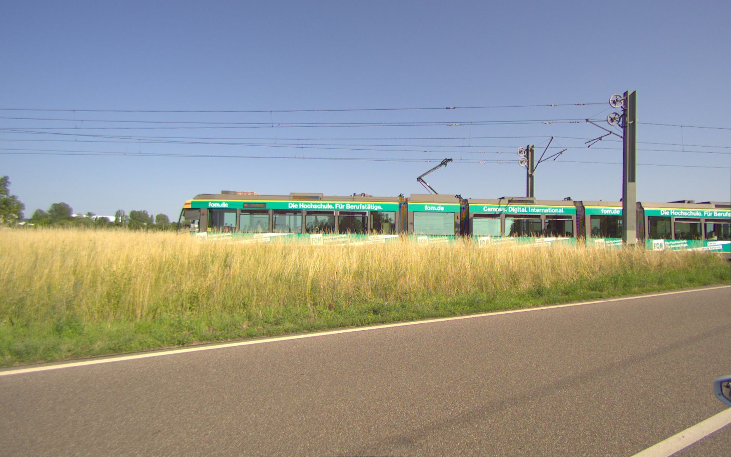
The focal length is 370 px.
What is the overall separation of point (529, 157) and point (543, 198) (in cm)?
514

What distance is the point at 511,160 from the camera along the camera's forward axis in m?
25.2

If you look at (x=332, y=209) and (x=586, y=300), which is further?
(x=332, y=209)

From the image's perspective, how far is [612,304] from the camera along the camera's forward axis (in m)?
7.82

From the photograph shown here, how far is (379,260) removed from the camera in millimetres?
10963

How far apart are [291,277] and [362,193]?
13.1 metres

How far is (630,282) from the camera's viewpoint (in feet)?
34.6

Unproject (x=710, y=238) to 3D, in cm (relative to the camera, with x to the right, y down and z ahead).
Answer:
(1960, 43, 2146)

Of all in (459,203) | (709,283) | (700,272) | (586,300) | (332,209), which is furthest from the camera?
(332,209)

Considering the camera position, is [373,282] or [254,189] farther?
[254,189]

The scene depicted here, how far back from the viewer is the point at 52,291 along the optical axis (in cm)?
601

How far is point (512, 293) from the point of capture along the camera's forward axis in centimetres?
884

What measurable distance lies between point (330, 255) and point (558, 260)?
275 inches

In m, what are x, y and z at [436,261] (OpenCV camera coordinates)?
(1.84, 0.77, 10.11)

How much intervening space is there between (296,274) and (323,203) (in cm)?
1236

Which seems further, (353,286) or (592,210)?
(592,210)

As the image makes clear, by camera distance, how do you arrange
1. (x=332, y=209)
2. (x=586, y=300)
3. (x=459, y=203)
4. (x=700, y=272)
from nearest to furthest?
(x=586, y=300) → (x=700, y=272) → (x=459, y=203) → (x=332, y=209)

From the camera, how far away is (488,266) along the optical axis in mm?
10890

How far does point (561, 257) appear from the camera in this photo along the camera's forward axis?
11837 mm

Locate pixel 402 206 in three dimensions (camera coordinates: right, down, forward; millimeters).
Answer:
(1888, -1310, 20734)

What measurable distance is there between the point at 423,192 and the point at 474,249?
8.10m

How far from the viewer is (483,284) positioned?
9.61 m

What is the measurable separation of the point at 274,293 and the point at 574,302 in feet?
20.7
